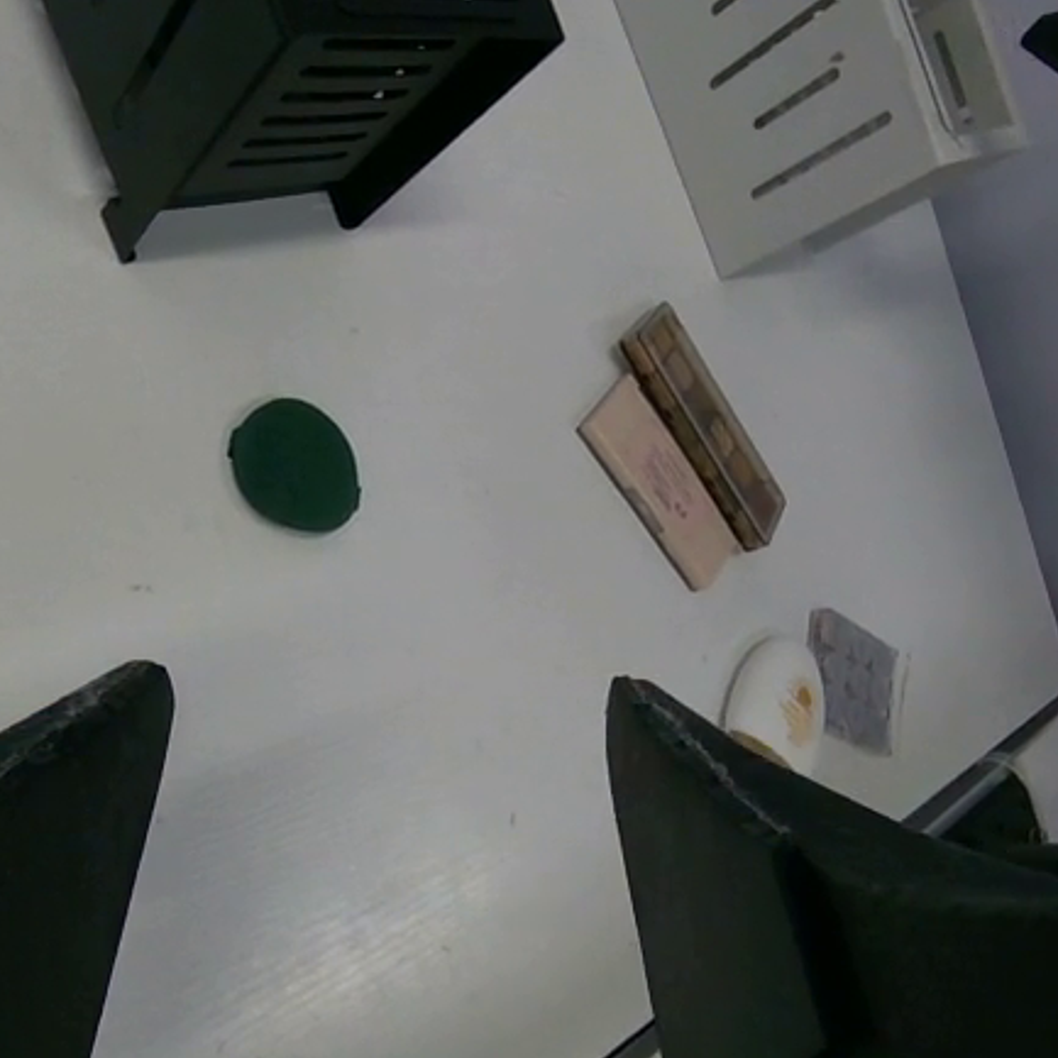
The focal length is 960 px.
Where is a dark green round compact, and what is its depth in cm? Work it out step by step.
Position in the image: (291, 458)
Opposite edges: (248, 419), (348, 519)
Apparent size = √((348 − 248)² + (519 − 419)²) = 141 px
Physical size ≈ 5.3 cm
Depth = focal length × physical size / apparent size = 960 × 5.3 / 141 = 36.1 cm
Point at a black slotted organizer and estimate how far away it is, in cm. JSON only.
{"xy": [221, 96], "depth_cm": 26.3}
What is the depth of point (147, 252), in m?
0.345
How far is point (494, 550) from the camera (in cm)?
41.3
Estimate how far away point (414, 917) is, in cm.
36.1
